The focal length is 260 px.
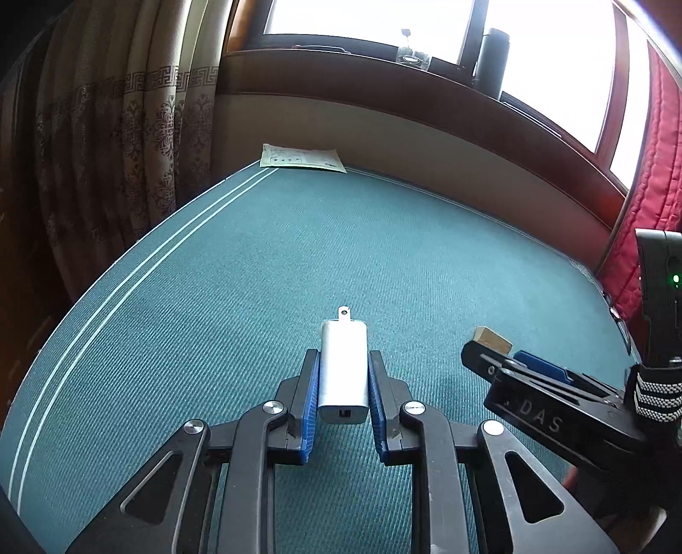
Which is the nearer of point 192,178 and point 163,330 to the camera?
point 163,330

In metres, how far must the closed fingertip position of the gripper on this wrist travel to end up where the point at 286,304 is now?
0.068

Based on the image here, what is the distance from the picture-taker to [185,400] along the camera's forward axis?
0.374ft

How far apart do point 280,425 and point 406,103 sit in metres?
0.545

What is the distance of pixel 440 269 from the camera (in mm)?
258

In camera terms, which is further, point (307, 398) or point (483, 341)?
point (483, 341)

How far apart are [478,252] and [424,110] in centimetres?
31.6

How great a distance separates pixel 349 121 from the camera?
0.449m

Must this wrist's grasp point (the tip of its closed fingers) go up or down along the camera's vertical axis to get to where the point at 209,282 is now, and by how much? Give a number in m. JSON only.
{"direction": "up", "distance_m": 0.039}

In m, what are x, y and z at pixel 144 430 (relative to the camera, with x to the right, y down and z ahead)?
(-0.103, 0.075, 0.093)

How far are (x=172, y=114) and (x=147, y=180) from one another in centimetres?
16.7

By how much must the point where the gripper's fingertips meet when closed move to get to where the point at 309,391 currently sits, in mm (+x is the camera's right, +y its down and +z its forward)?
(-11, 2, -43)

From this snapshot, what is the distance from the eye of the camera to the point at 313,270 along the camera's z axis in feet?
0.705

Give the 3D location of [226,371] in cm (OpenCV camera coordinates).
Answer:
(-6.6, 4.8, 13.4)

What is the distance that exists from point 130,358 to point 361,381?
0.140m

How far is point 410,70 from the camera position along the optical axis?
0.363 metres

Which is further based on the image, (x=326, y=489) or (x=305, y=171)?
(x=305, y=171)

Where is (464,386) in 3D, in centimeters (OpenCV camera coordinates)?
(8.6, 6.9, 15.8)

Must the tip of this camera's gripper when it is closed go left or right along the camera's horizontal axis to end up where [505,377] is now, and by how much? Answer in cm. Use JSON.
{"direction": "right", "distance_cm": 7.1}

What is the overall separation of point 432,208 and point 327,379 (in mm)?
356

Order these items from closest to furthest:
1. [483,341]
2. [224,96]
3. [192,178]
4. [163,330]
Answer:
[163,330] < [483,341] < [224,96] < [192,178]

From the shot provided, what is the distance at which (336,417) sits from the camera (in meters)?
0.101

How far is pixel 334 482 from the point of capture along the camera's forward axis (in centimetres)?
10.2

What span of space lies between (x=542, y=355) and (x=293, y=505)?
245 millimetres

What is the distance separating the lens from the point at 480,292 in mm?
245

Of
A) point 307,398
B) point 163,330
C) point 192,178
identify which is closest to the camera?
point 307,398

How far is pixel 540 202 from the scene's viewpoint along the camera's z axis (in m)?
0.443
